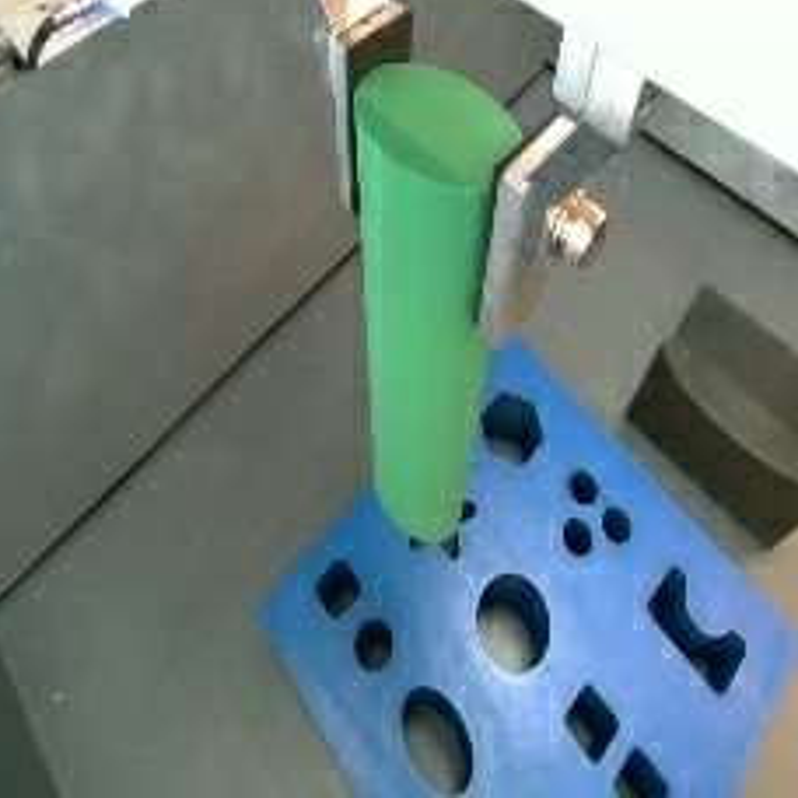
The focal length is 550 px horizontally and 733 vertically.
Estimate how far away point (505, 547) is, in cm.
34.0
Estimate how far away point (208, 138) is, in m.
0.429
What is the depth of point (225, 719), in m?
0.345
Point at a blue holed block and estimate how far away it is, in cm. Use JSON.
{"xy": [327, 593], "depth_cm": 35.2}
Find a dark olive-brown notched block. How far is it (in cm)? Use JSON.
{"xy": [743, 411], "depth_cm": 43.1}
